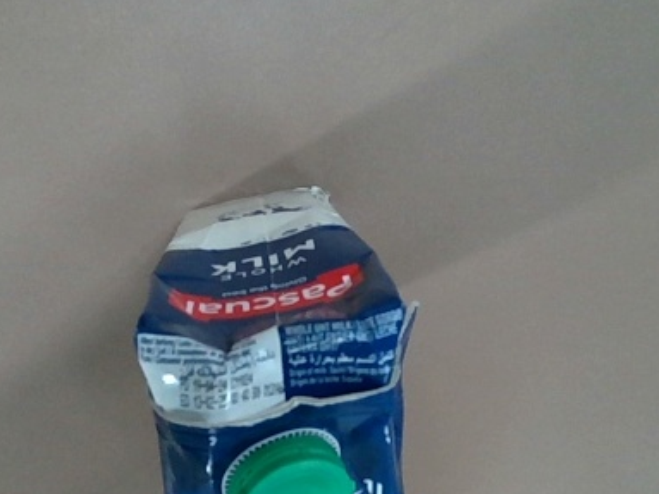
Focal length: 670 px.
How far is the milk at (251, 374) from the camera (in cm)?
16.0
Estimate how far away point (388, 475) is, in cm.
18.1
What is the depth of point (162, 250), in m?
0.353
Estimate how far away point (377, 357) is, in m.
0.156
